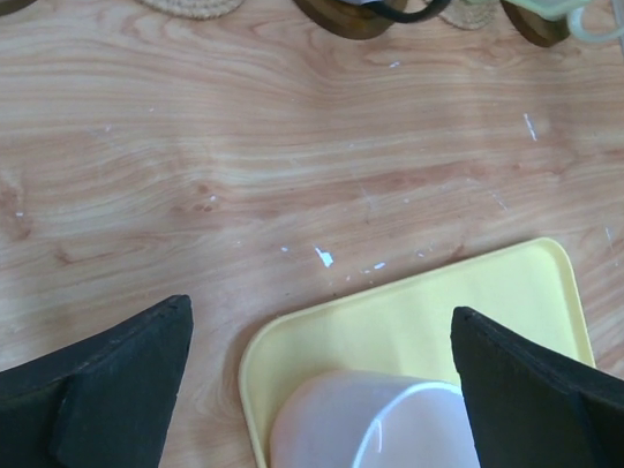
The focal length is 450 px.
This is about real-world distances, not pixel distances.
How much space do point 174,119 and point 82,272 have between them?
0.313 ft

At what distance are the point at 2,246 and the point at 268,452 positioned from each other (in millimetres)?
166

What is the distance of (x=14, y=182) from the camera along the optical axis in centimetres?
21.0

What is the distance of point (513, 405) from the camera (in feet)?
0.316

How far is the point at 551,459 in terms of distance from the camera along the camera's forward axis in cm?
8.0

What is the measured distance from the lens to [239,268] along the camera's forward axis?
256mm

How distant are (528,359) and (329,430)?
12.2cm

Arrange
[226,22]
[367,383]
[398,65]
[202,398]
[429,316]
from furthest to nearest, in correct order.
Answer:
[398,65], [429,316], [226,22], [202,398], [367,383]

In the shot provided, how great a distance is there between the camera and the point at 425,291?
1.028 ft

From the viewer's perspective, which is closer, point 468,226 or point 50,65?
point 50,65

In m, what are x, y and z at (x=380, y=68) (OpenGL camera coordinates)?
(0.049, 0.120, -0.330)

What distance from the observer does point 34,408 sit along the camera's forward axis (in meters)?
0.069

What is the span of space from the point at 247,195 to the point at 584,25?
44.3cm

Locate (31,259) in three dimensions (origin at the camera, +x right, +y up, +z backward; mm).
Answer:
(-129, -12, -208)

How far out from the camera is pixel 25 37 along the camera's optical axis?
0.223m

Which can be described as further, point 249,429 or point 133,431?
point 249,429

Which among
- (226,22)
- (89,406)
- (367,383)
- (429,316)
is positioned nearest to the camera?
(89,406)

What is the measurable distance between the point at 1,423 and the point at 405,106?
1.052 ft

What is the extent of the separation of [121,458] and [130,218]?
15.4cm

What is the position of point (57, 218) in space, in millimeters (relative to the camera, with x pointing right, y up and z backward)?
(-121, 7, -216)

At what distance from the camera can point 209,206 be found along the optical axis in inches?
9.96

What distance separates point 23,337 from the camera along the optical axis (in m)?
0.202

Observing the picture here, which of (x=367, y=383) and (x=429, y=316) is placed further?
(x=429, y=316)
